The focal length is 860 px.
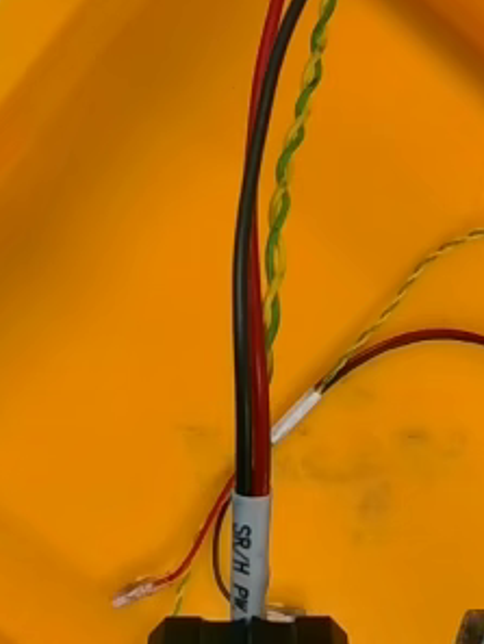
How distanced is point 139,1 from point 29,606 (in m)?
0.21

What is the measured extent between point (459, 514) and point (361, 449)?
0.04m

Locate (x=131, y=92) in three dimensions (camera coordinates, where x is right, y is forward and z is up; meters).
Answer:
(-0.035, 0.264, 0.072)

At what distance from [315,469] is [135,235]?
0.336 feet

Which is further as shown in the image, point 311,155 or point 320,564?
point 320,564

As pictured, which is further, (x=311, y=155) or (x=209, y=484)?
(x=209, y=484)

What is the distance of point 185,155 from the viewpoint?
27.0cm

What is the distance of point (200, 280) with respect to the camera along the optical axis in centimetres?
28.3

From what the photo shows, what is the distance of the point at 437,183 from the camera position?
0.27 meters

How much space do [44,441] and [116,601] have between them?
2.57 inches

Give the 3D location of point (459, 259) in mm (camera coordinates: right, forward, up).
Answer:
(71, 280, 21)

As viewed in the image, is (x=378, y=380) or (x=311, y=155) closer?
(x=311, y=155)

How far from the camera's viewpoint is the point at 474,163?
0.27 m

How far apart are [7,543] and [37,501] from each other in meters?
0.02

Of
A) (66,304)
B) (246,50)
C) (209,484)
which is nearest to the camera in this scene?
(246,50)

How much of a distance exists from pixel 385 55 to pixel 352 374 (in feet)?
0.35

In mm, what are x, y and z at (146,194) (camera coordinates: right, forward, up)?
(-31, 274, 41)

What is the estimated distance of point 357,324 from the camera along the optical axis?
287 millimetres

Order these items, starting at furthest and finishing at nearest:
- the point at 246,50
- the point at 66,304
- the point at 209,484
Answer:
the point at 209,484
the point at 66,304
the point at 246,50

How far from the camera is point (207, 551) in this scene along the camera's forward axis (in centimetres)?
31.2

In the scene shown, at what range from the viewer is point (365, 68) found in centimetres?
26.1

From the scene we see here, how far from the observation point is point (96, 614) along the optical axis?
1.054 ft

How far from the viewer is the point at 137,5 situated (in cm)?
25.4
